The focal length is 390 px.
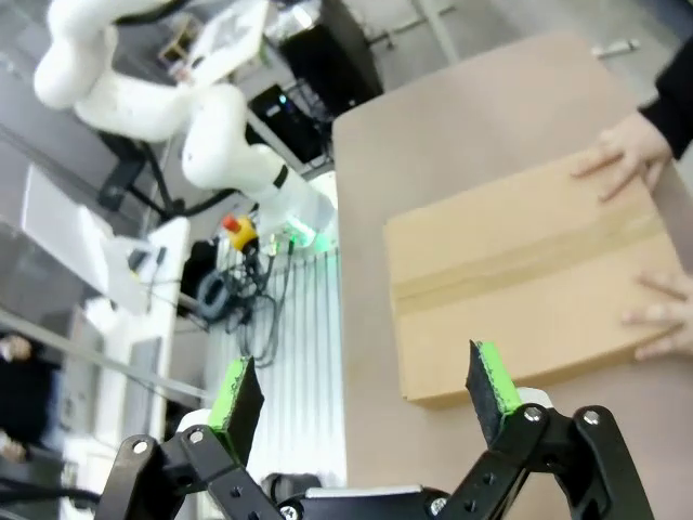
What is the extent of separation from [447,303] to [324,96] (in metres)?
1.664

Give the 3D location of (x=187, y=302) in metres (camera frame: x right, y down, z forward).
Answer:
(-0.453, 0.092, 1.060)

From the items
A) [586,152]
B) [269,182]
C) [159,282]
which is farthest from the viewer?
[159,282]

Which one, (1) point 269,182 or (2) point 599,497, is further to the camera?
(1) point 269,182

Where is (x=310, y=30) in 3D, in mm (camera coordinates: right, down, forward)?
(-161, -1046, 1500)

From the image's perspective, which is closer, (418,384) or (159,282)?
(418,384)

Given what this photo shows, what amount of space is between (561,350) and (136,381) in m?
0.966

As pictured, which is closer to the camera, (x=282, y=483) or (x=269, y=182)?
(x=282, y=483)

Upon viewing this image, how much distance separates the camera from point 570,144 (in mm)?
555

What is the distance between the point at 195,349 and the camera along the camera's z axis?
109.2 centimetres

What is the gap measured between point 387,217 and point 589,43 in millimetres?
1879

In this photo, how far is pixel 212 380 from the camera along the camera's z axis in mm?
926

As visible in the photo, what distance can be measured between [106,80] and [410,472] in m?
0.806

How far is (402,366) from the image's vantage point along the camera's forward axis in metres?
0.449

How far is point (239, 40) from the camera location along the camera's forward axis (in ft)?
5.526

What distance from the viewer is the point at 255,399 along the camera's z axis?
140 mm

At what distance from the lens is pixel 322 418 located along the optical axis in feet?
2.466

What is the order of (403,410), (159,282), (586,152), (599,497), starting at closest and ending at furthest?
(599,497) → (586,152) → (403,410) → (159,282)

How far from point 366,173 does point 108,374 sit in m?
0.911

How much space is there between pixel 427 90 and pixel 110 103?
63.1cm

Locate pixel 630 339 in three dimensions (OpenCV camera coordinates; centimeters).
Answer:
(28.6, 7.0, 32.2)

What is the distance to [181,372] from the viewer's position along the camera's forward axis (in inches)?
42.89

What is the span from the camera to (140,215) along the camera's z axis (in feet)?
10.319
